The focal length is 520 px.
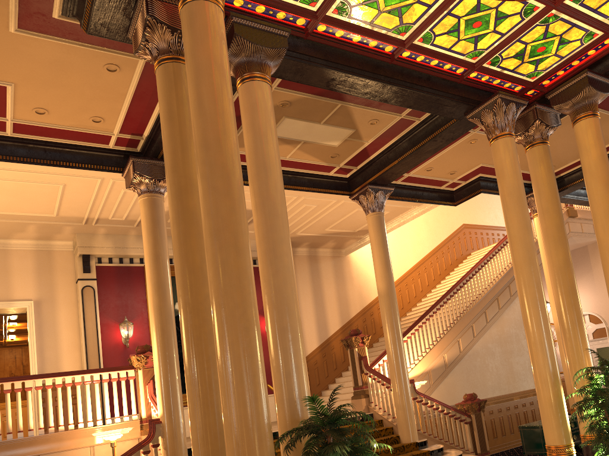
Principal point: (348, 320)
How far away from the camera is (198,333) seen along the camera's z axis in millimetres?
4474

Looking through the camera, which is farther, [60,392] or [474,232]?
[474,232]

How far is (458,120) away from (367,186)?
7.78ft

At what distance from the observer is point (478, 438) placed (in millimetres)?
10464

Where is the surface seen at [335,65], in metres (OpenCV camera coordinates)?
(-0.16, -3.08, 6.24)

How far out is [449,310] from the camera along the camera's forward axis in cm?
1258

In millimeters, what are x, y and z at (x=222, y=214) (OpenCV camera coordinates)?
(-939, -799, 3896)

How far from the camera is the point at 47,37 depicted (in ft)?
17.8

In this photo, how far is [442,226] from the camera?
60.9ft

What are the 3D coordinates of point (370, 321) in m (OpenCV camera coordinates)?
(0.79, 0.05, 16.00)

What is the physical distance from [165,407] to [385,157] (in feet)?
18.6

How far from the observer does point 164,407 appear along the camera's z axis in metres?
7.30

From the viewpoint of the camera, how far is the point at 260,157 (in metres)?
5.16

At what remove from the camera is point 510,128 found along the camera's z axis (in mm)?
7504

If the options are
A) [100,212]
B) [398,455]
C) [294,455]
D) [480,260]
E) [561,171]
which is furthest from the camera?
[480,260]

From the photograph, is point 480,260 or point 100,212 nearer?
point 100,212

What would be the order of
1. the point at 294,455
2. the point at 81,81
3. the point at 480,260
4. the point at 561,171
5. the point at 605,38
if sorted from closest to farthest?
1. the point at 294,455
2. the point at 81,81
3. the point at 605,38
4. the point at 561,171
5. the point at 480,260

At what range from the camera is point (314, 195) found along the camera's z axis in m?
11.2

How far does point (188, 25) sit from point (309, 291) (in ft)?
36.1

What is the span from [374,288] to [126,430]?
1014 cm

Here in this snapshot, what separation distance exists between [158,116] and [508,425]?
1050cm

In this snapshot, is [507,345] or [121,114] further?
[507,345]

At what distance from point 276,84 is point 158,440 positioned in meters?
5.08
